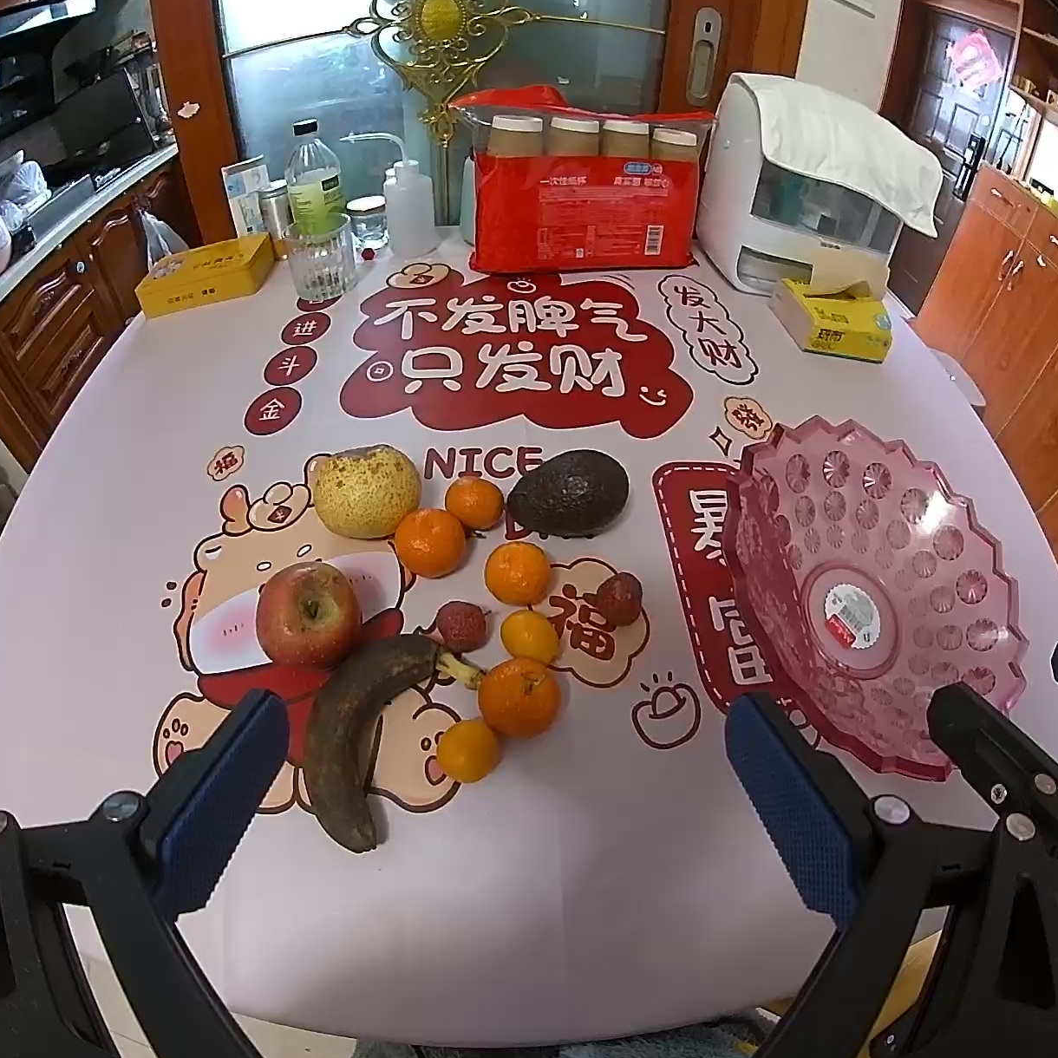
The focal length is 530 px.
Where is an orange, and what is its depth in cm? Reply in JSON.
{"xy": [517, 698], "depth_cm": 27.1}
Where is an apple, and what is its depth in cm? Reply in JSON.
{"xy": [305, 612], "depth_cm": 28.0}
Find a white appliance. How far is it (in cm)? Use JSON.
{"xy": [811, 186], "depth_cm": 43.6}
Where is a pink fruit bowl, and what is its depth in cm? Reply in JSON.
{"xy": [884, 597], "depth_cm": 33.9}
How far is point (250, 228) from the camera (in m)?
0.601
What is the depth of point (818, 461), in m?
0.354
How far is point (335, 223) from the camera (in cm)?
57.0
